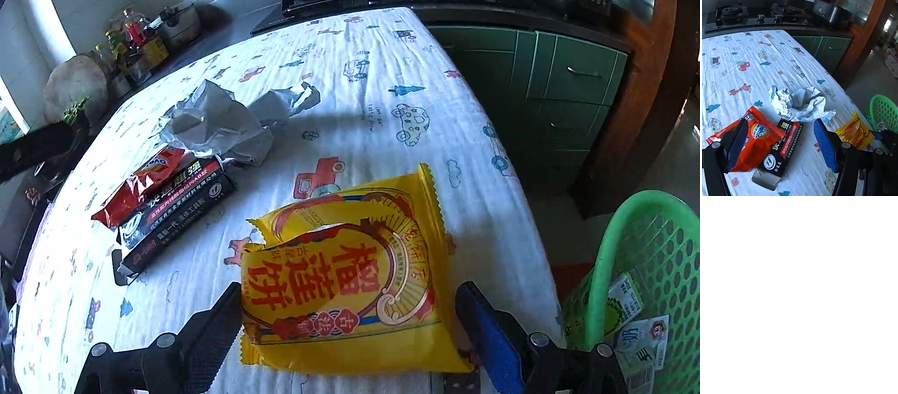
If you stretched a string from the black box at pixel <782, 150> straight to the orange snack wrapper at pixel <758, 142>, how long would it be?
roughly 4 cm
Please tell me whether the yellow packet at pixel <854, 132> or the stove at pixel <744, 16> is farther from the camera.
That's the stove.
camera distance: pixel <813, 66> less than pixel <778, 174>?
no
the depth at the black box at pixel <782, 150>?
It's roughly 18 cm from the lens.
Based on this photo, what's the distance between the stove at pixel <744, 16> and the yellow packet at pixel <854, 132>?
The distance is about 77 cm.
Give the depth of pixel <702, 20> relative to the camera.
Approximately 46 cm.
What distance separates pixel <706, 118> from the camera?
Approximately 18 cm.
From the camera's viewpoint, is the orange snack wrapper at pixel <758, 142> closer in than pixel <825, 14>?
yes
